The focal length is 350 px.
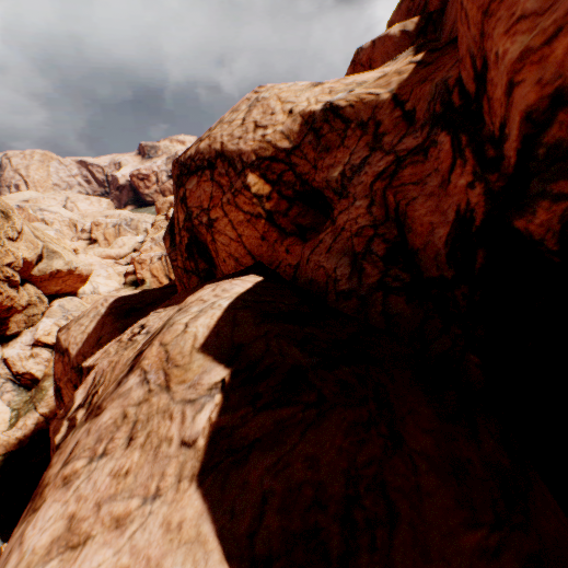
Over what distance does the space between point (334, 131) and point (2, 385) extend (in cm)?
4192

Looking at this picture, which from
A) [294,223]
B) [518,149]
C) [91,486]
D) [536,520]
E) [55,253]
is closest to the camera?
[536,520]

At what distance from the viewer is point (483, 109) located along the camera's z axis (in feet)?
20.7

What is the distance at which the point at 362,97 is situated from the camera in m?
10.0

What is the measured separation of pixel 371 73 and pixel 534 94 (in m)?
9.58

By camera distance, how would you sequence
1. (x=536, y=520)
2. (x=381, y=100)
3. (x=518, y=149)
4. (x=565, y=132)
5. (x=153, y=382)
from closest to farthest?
(x=536, y=520)
(x=565, y=132)
(x=518, y=149)
(x=153, y=382)
(x=381, y=100)

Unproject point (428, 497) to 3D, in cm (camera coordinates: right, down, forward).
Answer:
(177, 261, 411)

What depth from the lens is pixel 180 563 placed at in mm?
4435

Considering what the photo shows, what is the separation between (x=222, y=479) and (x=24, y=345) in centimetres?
4241

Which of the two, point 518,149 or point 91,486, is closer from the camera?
point 518,149

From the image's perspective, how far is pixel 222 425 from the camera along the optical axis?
5.87 metres

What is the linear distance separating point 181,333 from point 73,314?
38793 millimetres

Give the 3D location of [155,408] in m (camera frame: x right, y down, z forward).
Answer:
(-2.52, 2.47, 6.94)

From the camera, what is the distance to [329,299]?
9471 mm

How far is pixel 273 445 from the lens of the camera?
5.29 m

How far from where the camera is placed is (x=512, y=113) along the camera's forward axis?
5.31 m

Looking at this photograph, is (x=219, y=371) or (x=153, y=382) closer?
(x=219, y=371)

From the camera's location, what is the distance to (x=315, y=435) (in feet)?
17.0

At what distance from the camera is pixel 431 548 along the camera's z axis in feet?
12.2

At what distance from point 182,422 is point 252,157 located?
28.3 feet

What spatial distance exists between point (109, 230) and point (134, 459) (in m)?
82.7

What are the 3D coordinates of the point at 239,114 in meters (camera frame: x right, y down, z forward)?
(-1.67, -6.39, 13.60)

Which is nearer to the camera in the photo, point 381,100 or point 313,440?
point 313,440
